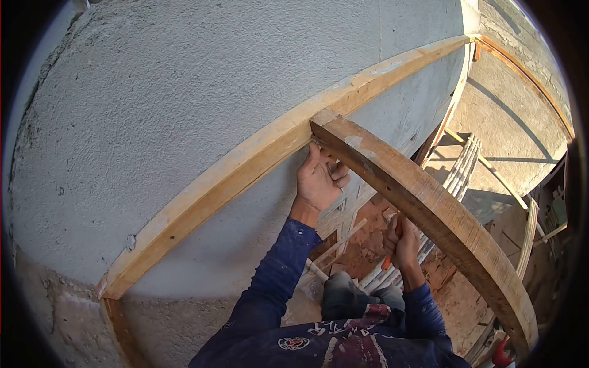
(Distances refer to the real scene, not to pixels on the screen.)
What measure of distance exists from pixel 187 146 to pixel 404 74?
0.489 metres

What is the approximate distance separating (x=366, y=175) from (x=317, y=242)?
0.749ft

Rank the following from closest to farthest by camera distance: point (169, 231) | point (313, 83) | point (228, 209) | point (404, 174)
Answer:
point (404, 174)
point (169, 231)
point (313, 83)
point (228, 209)

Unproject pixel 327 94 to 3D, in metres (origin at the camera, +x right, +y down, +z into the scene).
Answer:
(0.060, -0.157, 0.294)

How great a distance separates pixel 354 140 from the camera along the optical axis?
236mm

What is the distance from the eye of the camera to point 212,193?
25.8 centimetres

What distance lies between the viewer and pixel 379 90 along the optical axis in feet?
1.102

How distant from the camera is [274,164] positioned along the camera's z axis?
0.301 metres

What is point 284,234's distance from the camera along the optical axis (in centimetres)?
38.2

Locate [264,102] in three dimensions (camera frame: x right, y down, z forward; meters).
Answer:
(-0.040, -0.122, 0.254)

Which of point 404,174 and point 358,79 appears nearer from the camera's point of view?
point 404,174

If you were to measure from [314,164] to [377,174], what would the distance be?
5.32 inches

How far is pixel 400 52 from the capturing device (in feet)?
1.103

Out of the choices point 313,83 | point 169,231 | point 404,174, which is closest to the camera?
point 404,174

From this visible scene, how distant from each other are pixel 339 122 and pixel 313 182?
12.8 centimetres

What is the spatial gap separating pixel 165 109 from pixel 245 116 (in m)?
0.116

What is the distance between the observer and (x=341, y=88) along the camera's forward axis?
0.295m

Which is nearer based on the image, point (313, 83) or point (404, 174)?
point (404, 174)

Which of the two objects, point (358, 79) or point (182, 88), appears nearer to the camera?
point (182, 88)

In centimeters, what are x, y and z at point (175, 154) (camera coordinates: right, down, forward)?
(-15.9, -4.3, 22.1)

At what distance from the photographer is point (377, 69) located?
31.1 centimetres

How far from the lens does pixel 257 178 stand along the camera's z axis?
0.987 feet

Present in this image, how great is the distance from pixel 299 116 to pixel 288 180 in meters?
0.191
